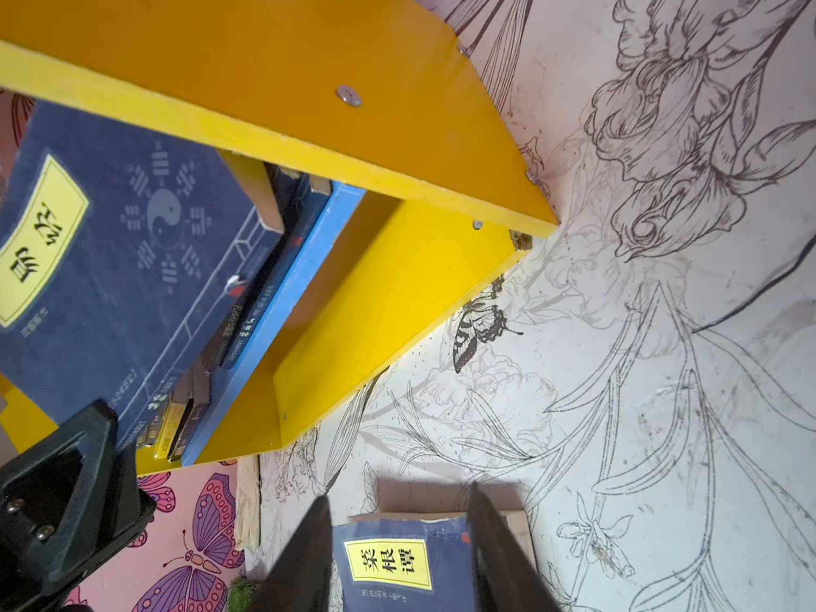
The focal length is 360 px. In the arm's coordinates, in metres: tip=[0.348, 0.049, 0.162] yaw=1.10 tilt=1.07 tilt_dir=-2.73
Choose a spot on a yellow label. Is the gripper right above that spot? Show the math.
Yellow label: pixel (8, 282)
Spot straight below the gripper: (641, 437)
Gap right in the image ≈ -0.199 m
Gap up in the image ≈ 0.077 m
Image right, in the arm's axes = (cos(yaw), sin(yaw)) = (cos(1.10), sin(1.10)) = (0.454, 0.891)
Image up, in the arm's axes = (-sin(yaw), cos(yaw)) = (-0.891, 0.454)
Move = gap right × image right + gap up × image up = -0.199 × (0.454, 0.891) + 0.077 × (-0.891, 0.454) = (-0.159, -0.142) m
New position = tip + move = (0.348, 0.049) + (-0.159, -0.142) = (0.189, -0.093) m
Length of the move = √((-0.159)² + (-0.142)²) = 0.213 m
Lined up (within 0.02 m)? 0.213 ≥ 0.02, so no
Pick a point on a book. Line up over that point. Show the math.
Book: pixel (133, 226)
Spot straight below the gripper: (641, 437)
Gap right in the image ≈ -0.117 m
Gap up in the image ≈ 0.094 m
Image right, in the arm's axes = (cos(yaw), sin(yaw)) = (cos(1.10), sin(1.10)) = (0.454, 0.891)
Image up, in the arm's axes = (-sin(yaw), cos(yaw)) = (-0.891, 0.454)
Move = gap right × image right + gap up × image up = -0.117 × (0.454, 0.891) + 0.094 × (-0.891, 0.454) = (-0.137, -0.062) m
New position = tip + move = (0.348, 0.049) + (-0.137, -0.062) = (0.211, -0.013) m
Length of the move = √((-0.137)² + (-0.062)²) = 0.150 m
Lined up before the move (within 0.02 m)? 0.150 ≥ 0.02, so no
